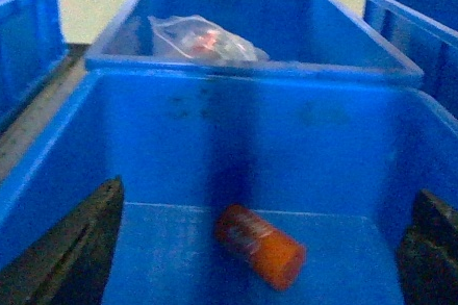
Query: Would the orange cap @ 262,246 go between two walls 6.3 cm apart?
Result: yes
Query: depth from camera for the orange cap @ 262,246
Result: 38.1 cm
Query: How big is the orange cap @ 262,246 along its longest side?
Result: 9.0 cm
